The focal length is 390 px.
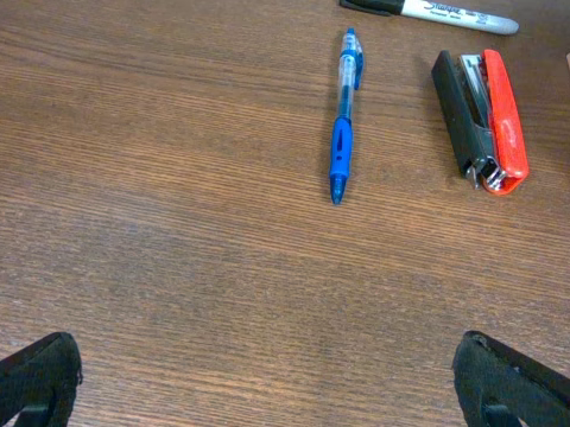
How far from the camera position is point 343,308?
7.49 inches

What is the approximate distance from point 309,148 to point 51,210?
148mm

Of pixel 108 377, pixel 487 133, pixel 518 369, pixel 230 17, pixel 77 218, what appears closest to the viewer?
pixel 518 369

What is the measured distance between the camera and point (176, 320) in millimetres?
181

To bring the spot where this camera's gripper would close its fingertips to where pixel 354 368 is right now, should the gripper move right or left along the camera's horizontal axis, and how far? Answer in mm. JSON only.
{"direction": "right", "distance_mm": 36}

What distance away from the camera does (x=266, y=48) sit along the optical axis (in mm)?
272

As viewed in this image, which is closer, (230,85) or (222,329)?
(222,329)

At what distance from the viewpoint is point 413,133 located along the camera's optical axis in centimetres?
24.6

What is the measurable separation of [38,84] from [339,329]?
0.780ft

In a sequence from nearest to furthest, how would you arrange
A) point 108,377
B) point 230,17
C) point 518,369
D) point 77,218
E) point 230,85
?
point 518,369
point 108,377
point 77,218
point 230,85
point 230,17

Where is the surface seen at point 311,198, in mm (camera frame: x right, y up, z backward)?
(15, 8, -218)

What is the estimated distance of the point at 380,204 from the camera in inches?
8.64

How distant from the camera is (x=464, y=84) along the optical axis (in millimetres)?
246

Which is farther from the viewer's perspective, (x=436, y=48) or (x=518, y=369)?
(x=436, y=48)

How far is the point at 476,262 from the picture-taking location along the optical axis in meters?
0.207

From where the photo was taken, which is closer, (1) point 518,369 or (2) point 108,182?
(1) point 518,369

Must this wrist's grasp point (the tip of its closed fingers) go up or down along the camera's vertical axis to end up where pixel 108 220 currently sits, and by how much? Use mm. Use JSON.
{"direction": "up", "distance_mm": 30}

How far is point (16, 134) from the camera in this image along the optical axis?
222 mm

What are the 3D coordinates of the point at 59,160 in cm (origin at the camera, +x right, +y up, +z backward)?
(-13.0, 3.0, -21.7)

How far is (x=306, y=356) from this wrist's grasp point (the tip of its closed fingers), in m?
0.091

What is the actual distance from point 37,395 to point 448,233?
198mm

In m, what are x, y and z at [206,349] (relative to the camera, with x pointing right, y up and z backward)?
(-0.037, -0.063, -0.176)

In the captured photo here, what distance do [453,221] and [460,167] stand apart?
0.035 meters

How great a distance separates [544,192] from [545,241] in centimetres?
3.3

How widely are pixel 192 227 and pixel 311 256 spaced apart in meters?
0.065

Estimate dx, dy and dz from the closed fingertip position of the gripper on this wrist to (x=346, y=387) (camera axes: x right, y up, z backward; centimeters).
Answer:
(3.2, -4.4, -7.9)

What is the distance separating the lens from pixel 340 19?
29.2 cm
